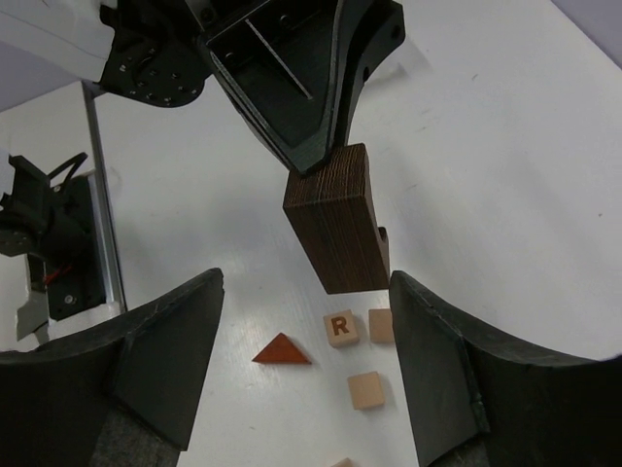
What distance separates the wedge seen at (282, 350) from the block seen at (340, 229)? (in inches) Around 11.2 in.
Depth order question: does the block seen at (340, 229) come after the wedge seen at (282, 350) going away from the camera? no
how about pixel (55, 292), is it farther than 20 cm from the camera yes
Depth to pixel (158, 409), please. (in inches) Its depth is about 3.6 in.
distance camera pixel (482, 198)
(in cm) It's about 45.0 cm away.
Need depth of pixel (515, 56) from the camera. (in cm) The camera is 52.1 cm from pixel (515, 56).
